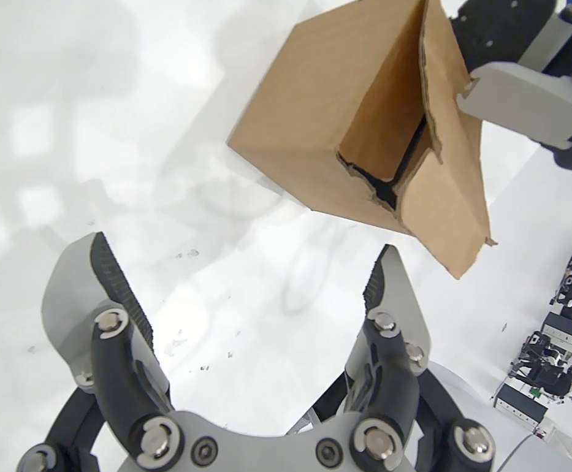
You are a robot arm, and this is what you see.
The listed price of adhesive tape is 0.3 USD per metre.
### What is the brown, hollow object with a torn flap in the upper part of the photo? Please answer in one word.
Box

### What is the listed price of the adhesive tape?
0.3 USD per metre

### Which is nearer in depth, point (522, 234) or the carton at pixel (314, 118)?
The carton at pixel (314, 118)

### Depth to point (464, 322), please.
Roughly 3.090 m

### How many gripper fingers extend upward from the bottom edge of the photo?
There are two gripper fingers.

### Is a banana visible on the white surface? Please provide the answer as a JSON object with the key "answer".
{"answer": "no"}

